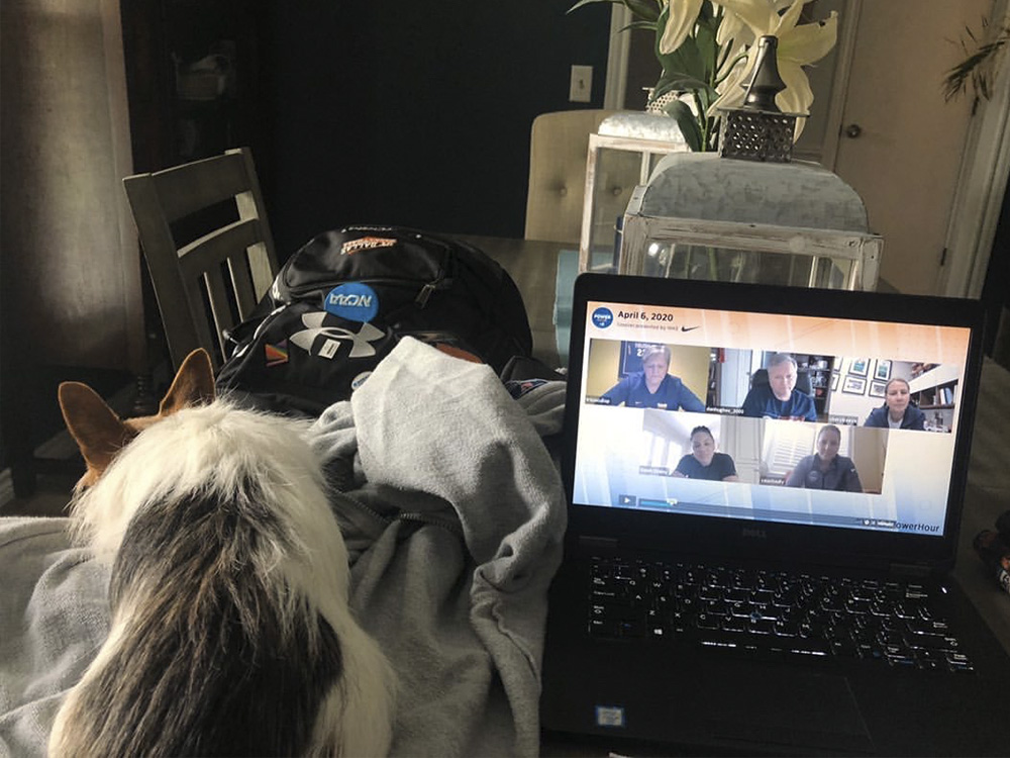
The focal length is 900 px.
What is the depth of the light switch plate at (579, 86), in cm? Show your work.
Endpoints: (582, 65), (579, 103)
Physical span ≈ 13.7 cm
Span in the image = sqrt((582 - 579)^2 + (103 - 65)^2) = 38 px
Depth = focal length * physical span / span in the image = 900 * 13.7 / 38 = 324.5 cm
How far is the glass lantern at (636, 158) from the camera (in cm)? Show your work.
Endpoints: (672, 119), (578, 271)
Physical span ≈ 27.1 cm
Span in the image = sqrt((672 - 578)^2 + (271 - 119)^2) = 179 px
Depth = focal length * physical span / span in the image = 900 * 27.1 / 179 = 136.3 cm
